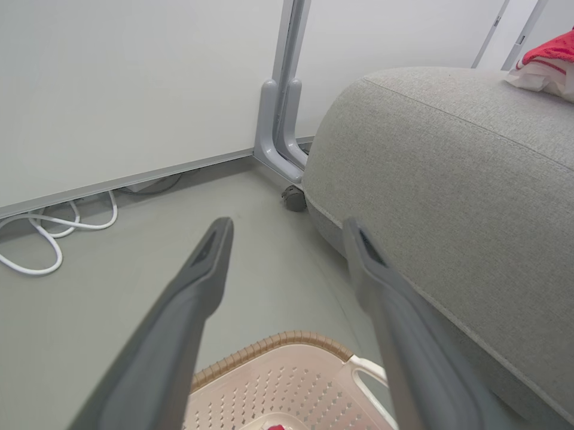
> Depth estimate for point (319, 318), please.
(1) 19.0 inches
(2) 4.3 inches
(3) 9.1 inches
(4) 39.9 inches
(1)
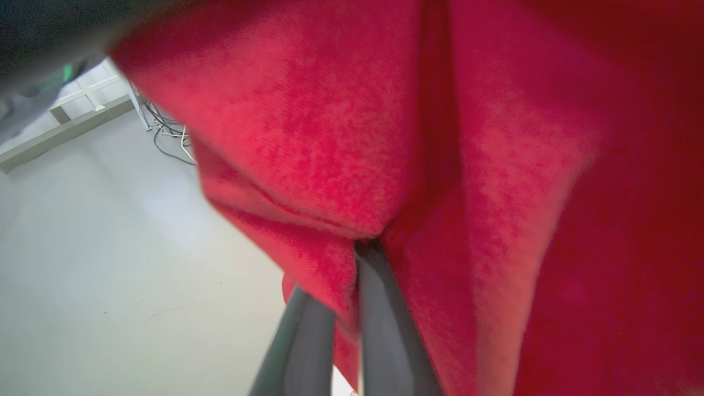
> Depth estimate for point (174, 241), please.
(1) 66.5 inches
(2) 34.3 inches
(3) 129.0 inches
(2)
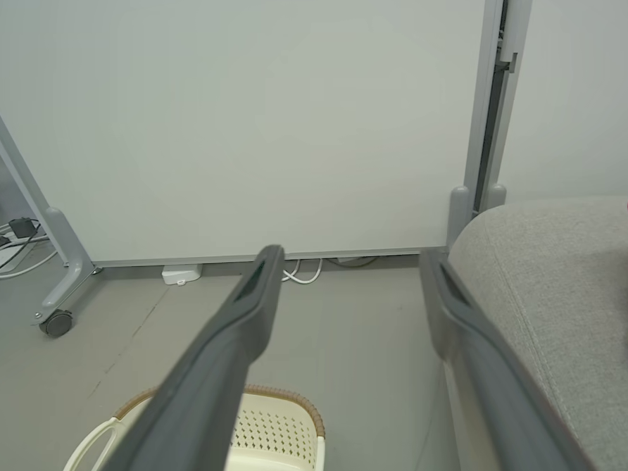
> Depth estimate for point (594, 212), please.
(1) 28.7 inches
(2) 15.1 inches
(2)
